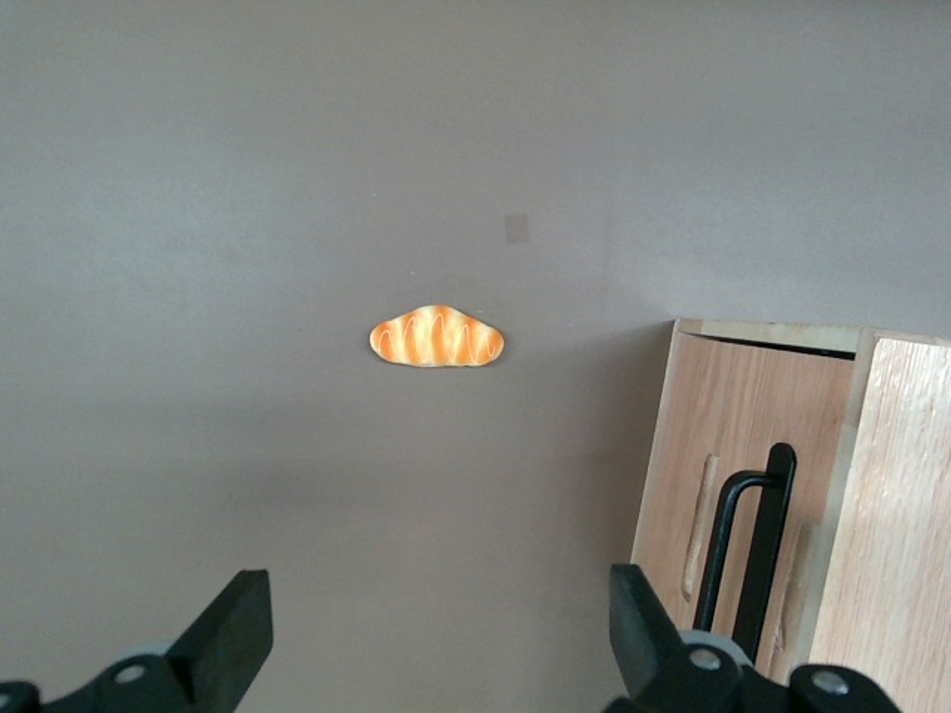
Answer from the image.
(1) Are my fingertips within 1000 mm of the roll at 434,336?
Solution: yes
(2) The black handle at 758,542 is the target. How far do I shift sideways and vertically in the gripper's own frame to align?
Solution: right 189 mm and down 91 mm
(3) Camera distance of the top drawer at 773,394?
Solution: 379 mm
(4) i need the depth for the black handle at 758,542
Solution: 361 mm
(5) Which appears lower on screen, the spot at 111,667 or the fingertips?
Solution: the spot at 111,667
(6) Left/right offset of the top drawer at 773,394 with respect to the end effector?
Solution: right 207 mm
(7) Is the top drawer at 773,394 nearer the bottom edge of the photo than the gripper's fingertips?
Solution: no
